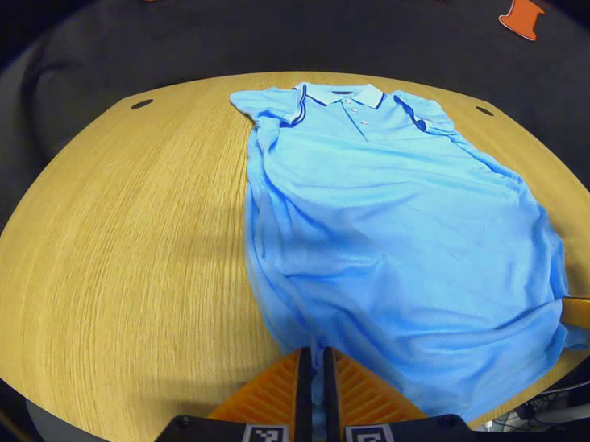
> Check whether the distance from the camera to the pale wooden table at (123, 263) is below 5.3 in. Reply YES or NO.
NO
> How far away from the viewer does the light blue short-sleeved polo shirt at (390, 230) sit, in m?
0.197 m
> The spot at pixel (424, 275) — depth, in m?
0.166 m
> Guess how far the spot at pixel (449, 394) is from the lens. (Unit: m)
0.103 m
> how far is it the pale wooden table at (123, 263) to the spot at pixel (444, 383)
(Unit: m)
0.261 m
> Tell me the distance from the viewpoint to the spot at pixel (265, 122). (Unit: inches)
11.8 in
